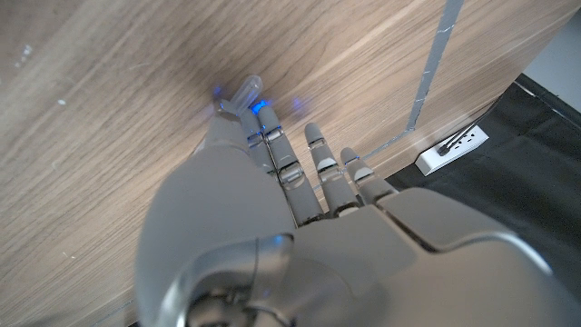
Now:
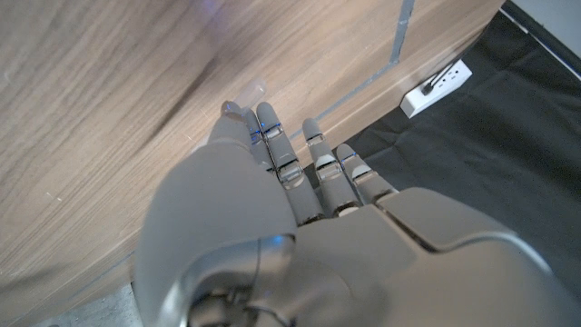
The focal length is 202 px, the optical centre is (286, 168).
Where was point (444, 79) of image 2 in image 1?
[460, 141]
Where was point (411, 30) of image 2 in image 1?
[427, 105]
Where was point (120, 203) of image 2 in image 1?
[130, 258]
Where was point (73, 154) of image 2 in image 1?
[95, 220]
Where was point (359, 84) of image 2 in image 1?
[375, 148]
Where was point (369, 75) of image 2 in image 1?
[385, 141]
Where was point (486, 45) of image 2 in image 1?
[502, 113]
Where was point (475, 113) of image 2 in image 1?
[496, 175]
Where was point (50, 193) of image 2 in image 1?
[66, 253]
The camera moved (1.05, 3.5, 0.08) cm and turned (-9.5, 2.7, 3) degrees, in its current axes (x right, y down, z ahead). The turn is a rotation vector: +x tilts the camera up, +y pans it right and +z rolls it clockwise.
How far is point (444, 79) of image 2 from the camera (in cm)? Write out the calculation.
Match in image 1: (460, 141)
Lens distortion: small, but non-square pixels can throw off triangulation
Depth by eye: about 48.0 cm
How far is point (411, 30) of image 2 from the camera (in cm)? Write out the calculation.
Match in image 1: (427, 105)
Lens distortion: small, but non-square pixels can throw off triangulation
Depth by eye: about 28.4 cm
